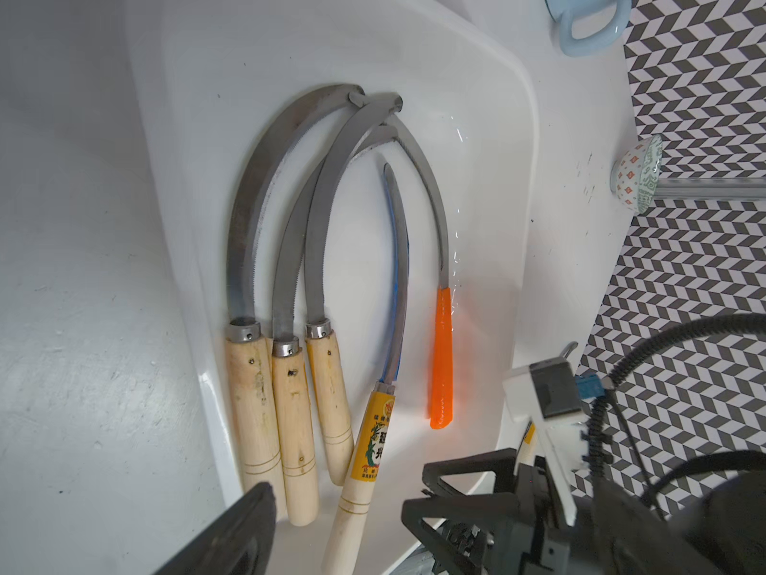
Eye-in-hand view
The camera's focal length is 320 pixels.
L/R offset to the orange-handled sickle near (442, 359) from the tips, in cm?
2.7 cm to the right
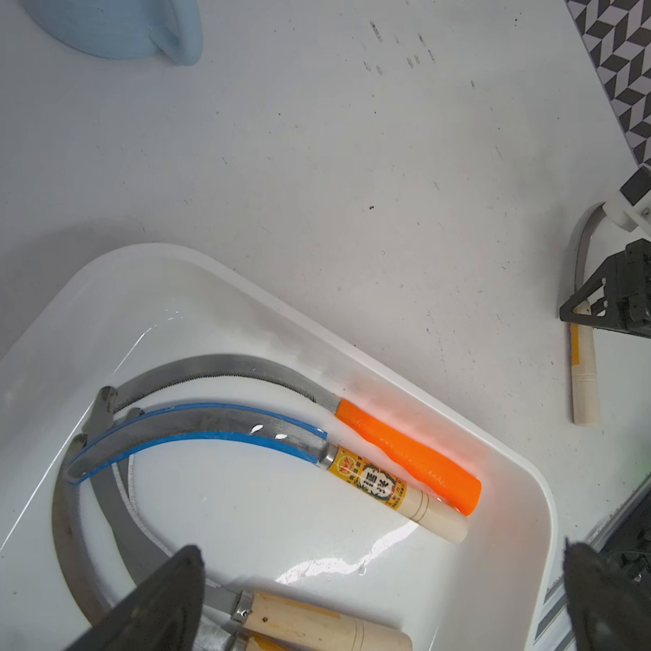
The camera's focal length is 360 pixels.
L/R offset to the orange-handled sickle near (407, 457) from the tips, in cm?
3.5 cm to the right
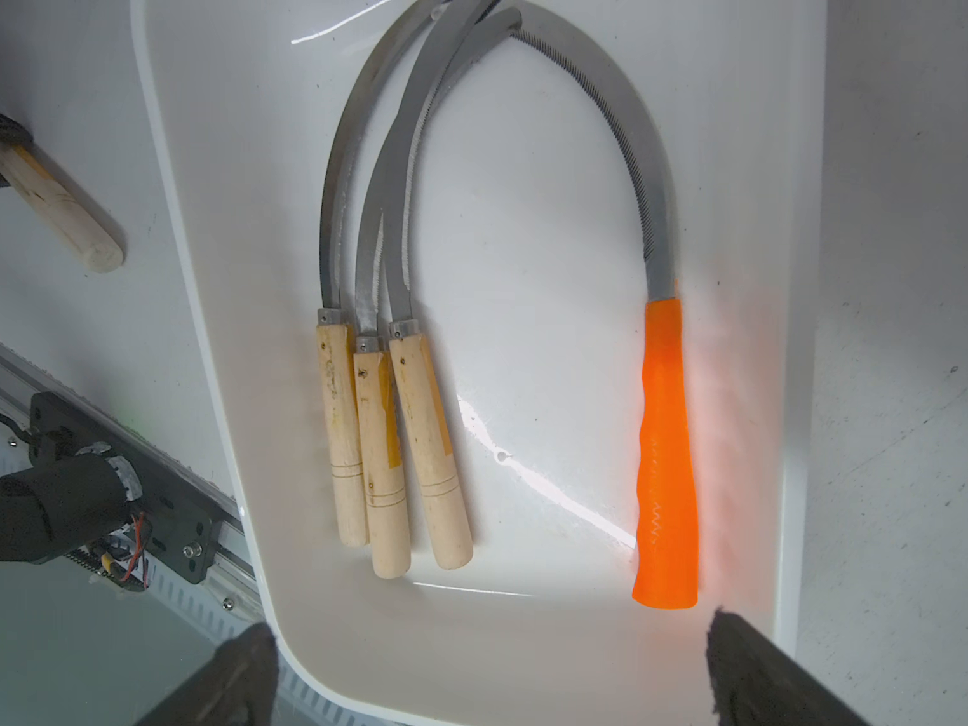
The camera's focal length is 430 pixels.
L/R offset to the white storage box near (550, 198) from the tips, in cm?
4.1 cm to the right
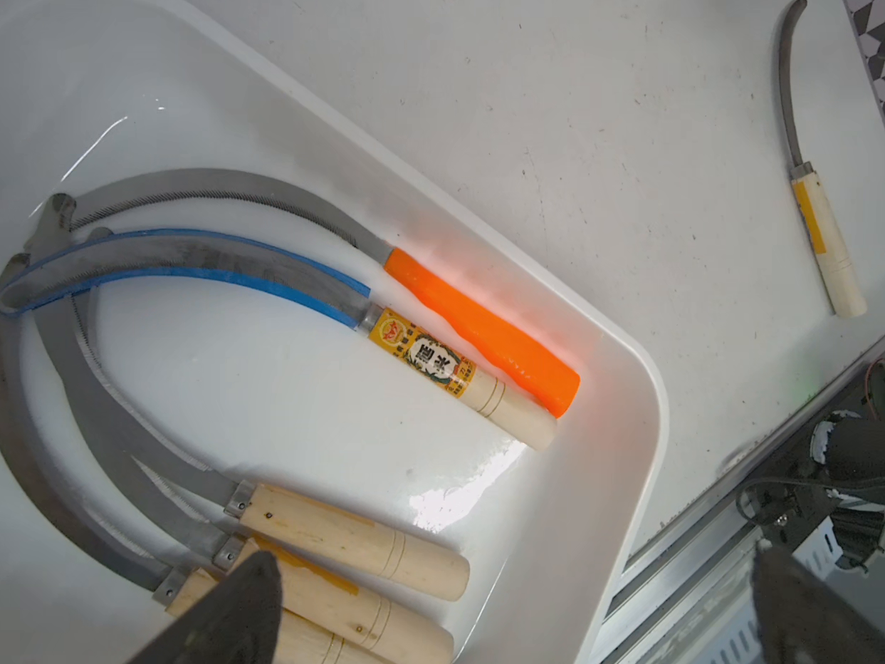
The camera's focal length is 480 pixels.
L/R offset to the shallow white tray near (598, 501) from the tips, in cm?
6.4 cm to the right
